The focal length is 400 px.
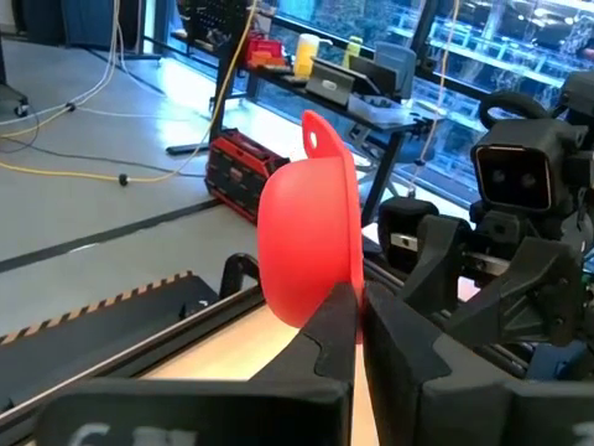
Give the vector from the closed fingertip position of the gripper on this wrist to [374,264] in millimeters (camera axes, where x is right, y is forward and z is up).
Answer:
(105, 511, -45)

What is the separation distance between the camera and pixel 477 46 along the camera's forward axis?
2.971 m

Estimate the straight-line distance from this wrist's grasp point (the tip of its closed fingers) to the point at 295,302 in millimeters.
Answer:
17

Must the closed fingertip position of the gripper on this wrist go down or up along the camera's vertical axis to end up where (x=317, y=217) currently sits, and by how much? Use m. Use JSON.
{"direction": "up", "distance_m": 0.022}

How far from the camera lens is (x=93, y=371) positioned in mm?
365

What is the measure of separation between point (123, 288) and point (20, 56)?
3172 millimetres

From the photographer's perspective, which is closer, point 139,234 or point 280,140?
point 139,234

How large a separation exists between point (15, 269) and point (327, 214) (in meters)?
1.875

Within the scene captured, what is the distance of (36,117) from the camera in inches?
109.25

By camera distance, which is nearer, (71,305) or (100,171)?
(71,305)

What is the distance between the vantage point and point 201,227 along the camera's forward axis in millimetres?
2165

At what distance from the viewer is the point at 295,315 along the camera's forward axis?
0.117m

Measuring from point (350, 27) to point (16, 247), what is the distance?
2.988m

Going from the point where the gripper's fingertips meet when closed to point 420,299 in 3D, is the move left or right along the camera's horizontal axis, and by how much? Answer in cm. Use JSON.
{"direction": "right", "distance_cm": 5.5}

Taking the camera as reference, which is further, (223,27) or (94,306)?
(223,27)

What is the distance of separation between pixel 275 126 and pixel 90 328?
2.630m

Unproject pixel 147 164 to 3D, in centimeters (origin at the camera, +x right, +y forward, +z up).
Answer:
(-95.3, 261.7, 37.6)

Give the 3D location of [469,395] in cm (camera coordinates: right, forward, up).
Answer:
(1.9, 4.4, -1.9)

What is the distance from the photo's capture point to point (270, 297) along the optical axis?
11.9 cm

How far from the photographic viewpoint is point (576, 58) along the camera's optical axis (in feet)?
8.665

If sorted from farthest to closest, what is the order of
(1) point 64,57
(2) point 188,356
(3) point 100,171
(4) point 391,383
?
(1) point 64,57
(3) point 100,171
(2) point 188,356
(4) point 391,383

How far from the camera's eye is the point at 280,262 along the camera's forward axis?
0.113 meters

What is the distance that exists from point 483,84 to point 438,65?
0.386 meters

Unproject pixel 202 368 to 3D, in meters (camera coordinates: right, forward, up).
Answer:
(-0.097, 0.413, -0.149)

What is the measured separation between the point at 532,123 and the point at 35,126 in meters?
3.089

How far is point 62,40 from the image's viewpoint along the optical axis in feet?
13.099

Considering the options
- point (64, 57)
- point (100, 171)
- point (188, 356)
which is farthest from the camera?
point (64, 57)
